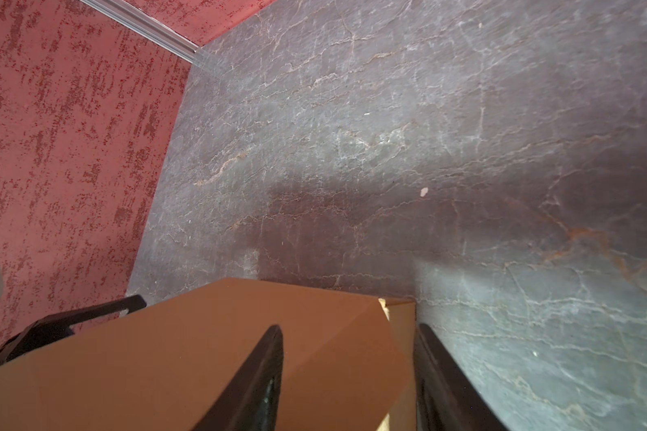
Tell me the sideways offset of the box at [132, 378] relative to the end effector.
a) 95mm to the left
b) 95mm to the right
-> a
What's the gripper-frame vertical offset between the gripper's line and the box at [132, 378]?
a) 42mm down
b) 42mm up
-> a
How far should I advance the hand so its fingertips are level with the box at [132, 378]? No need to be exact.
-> 14mm
